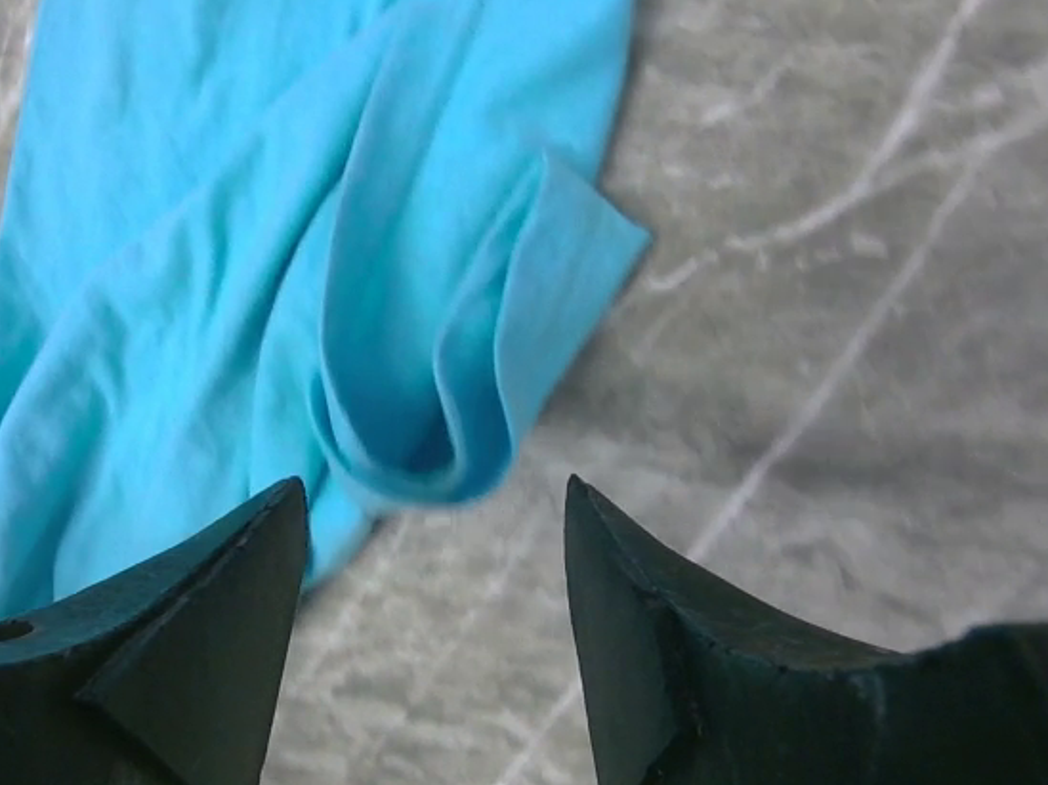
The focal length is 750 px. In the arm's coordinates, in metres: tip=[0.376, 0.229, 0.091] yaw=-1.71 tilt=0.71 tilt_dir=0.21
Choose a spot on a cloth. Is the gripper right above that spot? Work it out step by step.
Cloth: at (314, 243)
Going straight down, the gripper lands at: (479, 452)
Offset right in the image ≈ -0.056 m
Offset up in the image ≈ 0.050 m
Image right, in the arm's axes = (cos(yaw), sin(yaw)) = (cos(-1.71), sin(-1.71)) = (-0.139, -0.990)
Image up, in the arm's axes = (-sin(yaw), cos(yaw)) = (0.990, -0.139)
Move = offset right × image right + offset up × image up = -0.056 × (-0.139, -0.990) + 0.050 × (0.990, -0.139) = (0.057, 0.048) m
New position = tip + move = (0.376, 0.229) + (0.057, 0.048) = (0.433, 0.277) m
Distance to move = √(0.057² + 0.048²) = 0.075 m
Lined up (within 0.02 m)? 0.075 ≥ 0.02, so no
